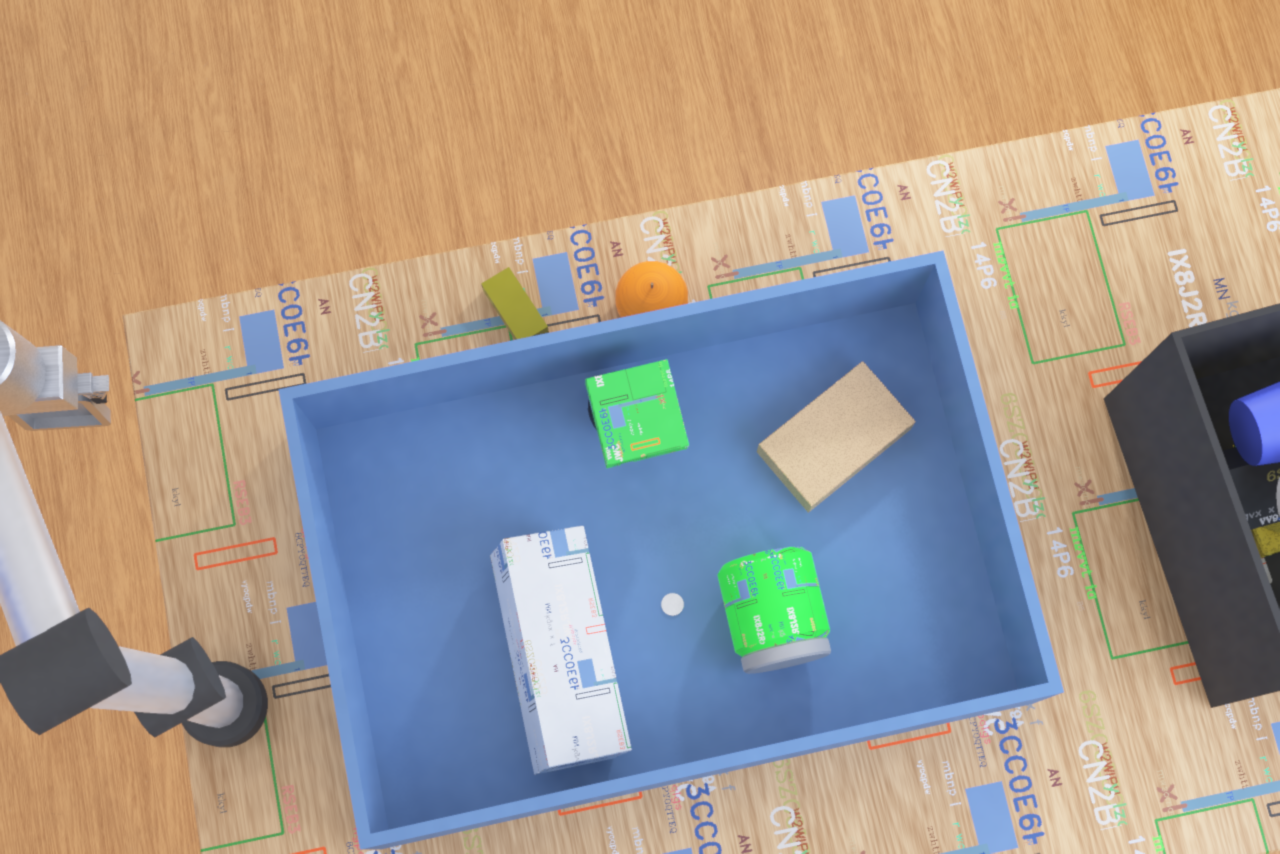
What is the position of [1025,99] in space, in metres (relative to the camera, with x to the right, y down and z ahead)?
(0.562, -0.478, 2.590)

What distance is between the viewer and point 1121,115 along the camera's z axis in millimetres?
2584

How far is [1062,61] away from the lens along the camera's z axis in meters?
2.60

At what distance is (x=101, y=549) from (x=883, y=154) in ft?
4.05

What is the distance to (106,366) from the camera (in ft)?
8.18

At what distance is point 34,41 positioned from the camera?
2.61 m

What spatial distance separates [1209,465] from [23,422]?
3.355 feet

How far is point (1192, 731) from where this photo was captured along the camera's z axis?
160.1cm

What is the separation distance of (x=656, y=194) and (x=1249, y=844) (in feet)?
4.30

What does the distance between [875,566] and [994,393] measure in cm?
20.3

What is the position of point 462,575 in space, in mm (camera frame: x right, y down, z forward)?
(-163, 136, 1630)

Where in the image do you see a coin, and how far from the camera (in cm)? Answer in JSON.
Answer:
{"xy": [672, 604], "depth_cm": 162.2}

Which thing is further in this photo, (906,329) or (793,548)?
(906,329)

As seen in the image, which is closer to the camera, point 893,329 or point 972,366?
point 972,366

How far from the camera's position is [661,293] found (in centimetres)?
163.1

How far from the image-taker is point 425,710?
5.254 feet

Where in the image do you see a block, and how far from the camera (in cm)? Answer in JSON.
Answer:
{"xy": [514, 305], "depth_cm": 167.0}

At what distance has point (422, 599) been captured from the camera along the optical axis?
162.5 cm
